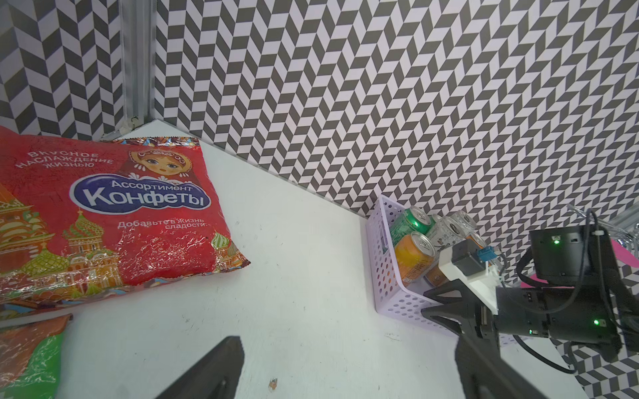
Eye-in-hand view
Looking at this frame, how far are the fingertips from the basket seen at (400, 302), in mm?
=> 310 mm
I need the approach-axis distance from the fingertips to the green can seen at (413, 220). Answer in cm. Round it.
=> 36 cm
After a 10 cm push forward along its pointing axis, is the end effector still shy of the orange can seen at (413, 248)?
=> yes
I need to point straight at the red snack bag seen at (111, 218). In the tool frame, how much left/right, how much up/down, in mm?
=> left by 251 mm; down by 26 mm
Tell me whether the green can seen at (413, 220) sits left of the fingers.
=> no
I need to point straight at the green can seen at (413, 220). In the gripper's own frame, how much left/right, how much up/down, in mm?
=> right by 160 mm; down by 141 mm
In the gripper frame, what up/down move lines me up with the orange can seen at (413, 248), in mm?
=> down by 140 mm
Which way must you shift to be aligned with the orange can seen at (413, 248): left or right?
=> right
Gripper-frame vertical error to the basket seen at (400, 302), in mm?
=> down by 205 mm
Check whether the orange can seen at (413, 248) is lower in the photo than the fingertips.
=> no
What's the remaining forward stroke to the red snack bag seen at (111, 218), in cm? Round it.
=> 16 cm
